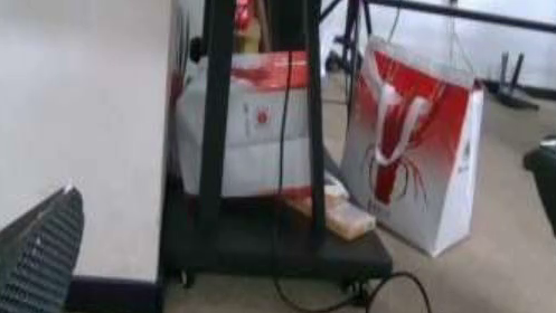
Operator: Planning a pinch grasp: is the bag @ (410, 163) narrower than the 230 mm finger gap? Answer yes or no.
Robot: no
